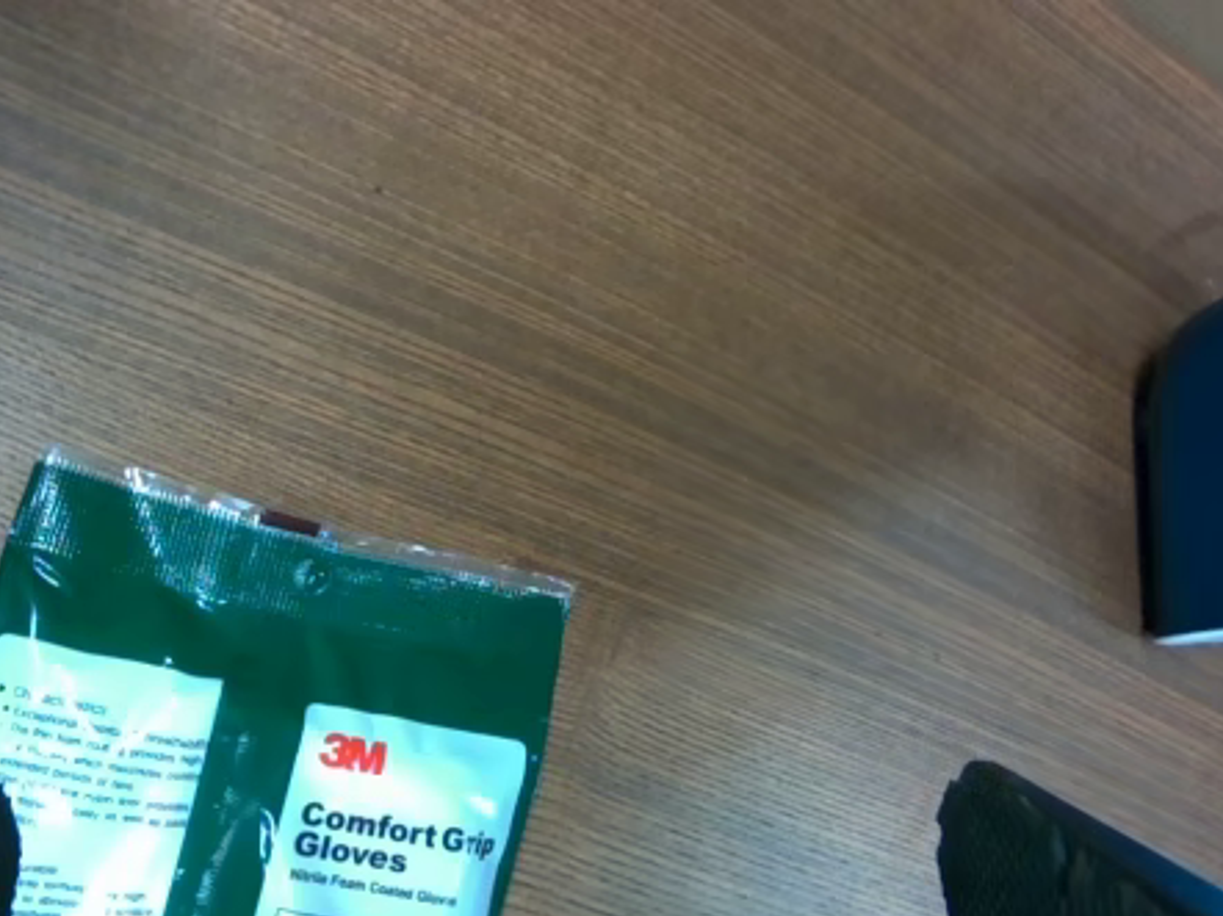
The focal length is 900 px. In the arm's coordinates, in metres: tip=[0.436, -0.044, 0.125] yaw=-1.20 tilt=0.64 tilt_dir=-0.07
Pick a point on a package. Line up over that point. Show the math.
Package: at (255, 690)
Going straight down, the gripper lands at: (318, 698)
Gap right in the image ≈ -0.014 m
Gap up in the image ≈ 0.001 m
Image right, in the arm's axes = (cos(yaw), sin(yaw)) = (cos(-1.20), sin(-1.20)) = (0.362, -0.932)
Image up, in the arm's axes = (-sin(yaw), cos(yaw)) = (0.932, 0.362)
Move = gap right × image right + gap up × image up = -0.014 × (0.362, -0.932) + 0.001 × (0.932, 0.362) = (-0.004, 0.013) m
New position = tip + move = (0.436, -0.044) + (-0.004, 0.013) = (0.432, -0.031) m
Distance to move = √((-0.004)² + 0.013²) = 0.014 m
Lined up before the move (within 0.02 m)? 0.014 < 0.02, so yes
